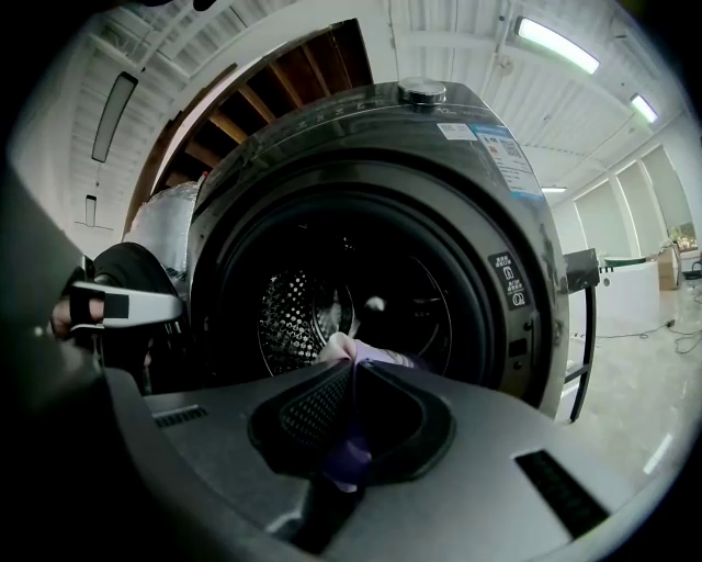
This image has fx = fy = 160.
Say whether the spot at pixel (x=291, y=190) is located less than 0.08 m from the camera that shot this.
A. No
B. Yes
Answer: A.
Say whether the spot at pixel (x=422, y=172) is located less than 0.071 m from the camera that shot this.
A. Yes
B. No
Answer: B.
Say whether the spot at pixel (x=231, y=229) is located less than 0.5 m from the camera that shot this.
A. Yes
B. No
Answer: A.
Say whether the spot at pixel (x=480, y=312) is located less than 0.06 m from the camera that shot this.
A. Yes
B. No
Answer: B.
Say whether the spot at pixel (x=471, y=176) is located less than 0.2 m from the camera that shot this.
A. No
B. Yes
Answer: B.
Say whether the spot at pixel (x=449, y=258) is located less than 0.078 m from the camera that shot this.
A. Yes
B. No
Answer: B.
